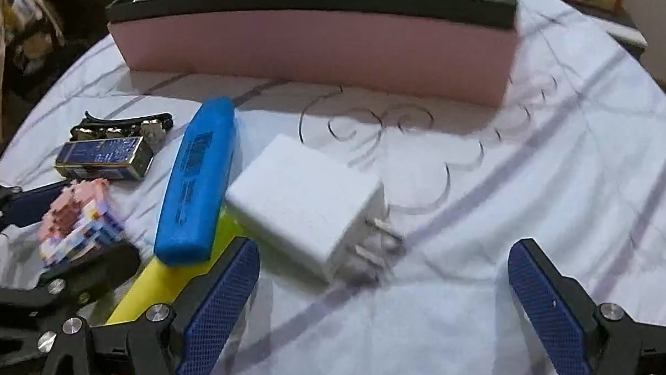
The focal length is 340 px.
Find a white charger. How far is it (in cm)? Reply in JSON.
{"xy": [297, 199], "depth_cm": 11.5}
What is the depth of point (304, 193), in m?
0.117
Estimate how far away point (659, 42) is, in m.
1.075
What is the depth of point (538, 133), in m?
0.153
